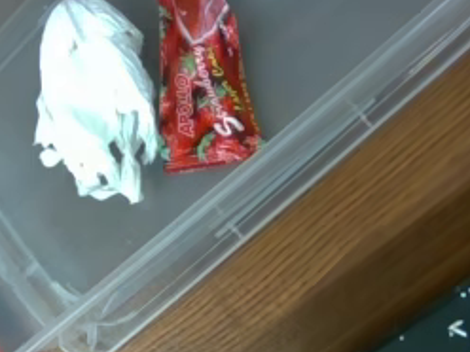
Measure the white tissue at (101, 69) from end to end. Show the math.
Actual size ≈ 10.1 cm
Edges: (94, 195), (105, 1)
Apparent size = sqrt((105 - 94)^2 + (195 - 1)^2) = 194 px
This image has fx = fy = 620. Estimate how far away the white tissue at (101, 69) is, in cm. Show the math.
Distance from the camera = focal length * actual size / apparent size = 620 * 10.1 / 194 = 32.3 cm
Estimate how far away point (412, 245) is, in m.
0.301
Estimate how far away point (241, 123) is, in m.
0.311
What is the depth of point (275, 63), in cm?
32.0
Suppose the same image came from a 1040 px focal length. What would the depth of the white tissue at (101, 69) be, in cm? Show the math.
Distance from the camera = focal length * actual size / apparent size = 1040 * 10.1 / 194 = 54.1 cm
